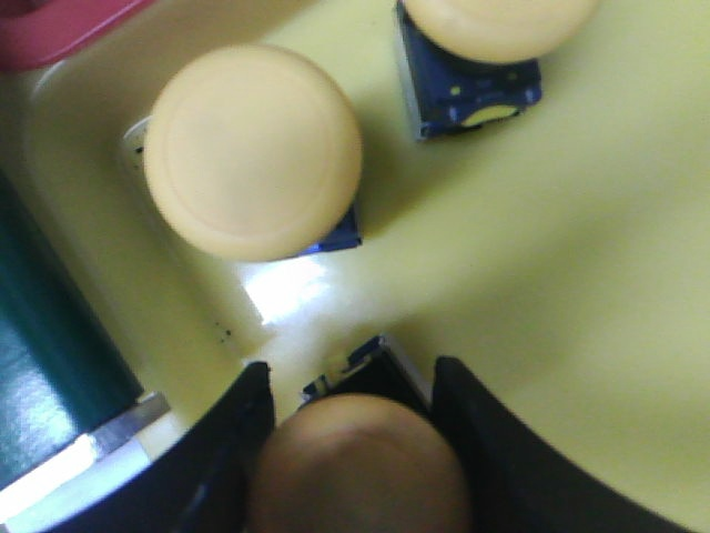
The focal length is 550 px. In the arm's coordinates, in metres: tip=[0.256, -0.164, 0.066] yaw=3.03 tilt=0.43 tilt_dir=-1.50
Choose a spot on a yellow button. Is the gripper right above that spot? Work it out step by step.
Yellow button: at (357, 465)
Going straight down, the gripper lands at: (365, 404)
Error right in the image ≈ 0.001 m
Error up in the image ≈ -0.002 m
Image right, in the arm's axes = (cos(yaw), sin(yaw)) = (cos(3.03), sin(3.03)) = (-0.994, 0.111)
Image up, in the arm's axes = (-sin(yaw), cos(yaw)) = (-0.111, -0.994)
Move = error right × image right + error up × image up = 0.001 × (-0.994, 0.111) + (-0.002) × (-0.111, -0.994) = (-0.001, 0.002) m
Target = tip + move = (0.256, -0.164) + (-0.001, 0.002) = (0.255, -0.162) m
Length of the move = √((-0.001)² + 0.002²) = 0.002 m
Lined up (within 0.02 m)? 0.002 < 0.02, so yes
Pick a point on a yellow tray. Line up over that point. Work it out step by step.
Yellow tray: at (577, 279)
Going straight down, the gripper lands at: (365, 404)
Error right in the image ≈ 0.061 m
Error up in the image ≈ 0.026 m
Image right, in the arm's axes = (cos(yaw), sin(yaw)) = (cos(3.03), sin(3.03)) = (-0.994, 0.111)
Image up, in the arm's axes = (-sin(yaw), cos(yaw)) = (-0.111, -0.994)
Move = error right × image right + error up × image up = 0.061 × (-0.994, 0.111) + 0.026 × (-0.111, -0.994) = (-0.064, -0.019) m
Target = tip + move = (0.256, -0.164) + (-0.064, -0.019) = (0.192, -0.183) m
Length of the move = √((-0.064)² + (-0.019)²) = 0.067 m
Lined up to begin with (within 0.02 m)? 0.067 ≥ 0.02, so no
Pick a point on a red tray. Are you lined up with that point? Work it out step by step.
Red tray: at (54, 23)
Going straight down, the gripper lands at: (365, 404)
Error right in the image ≈ -0.081 m
Error up in the image ≈ 0.096 m
Image right, in the arm's axes = (cos(yaw), sin(yaw)) = (cos(3.03), sin(3.03)) = (-0.994, 0.111)
Image up, in the arm's axes = (-sin(yaw), cos(yaw)) = (-0.111, -0.994)
Move = error right × image right + error up × image up = -0.081 × (-0.994, 0.111) + 0.096 × (-0.111, -0.994) = (0.070, -0.104) m
Target = tip + move = (0.256, -0.164) + (0.070, -0.104) = (0.326, -0.268) m
Length of the move = √(0.070² + (-0.104)²) = 0.125 m
Lined up (within 0.02 m)? 0.125 ≥ 0.02, so no
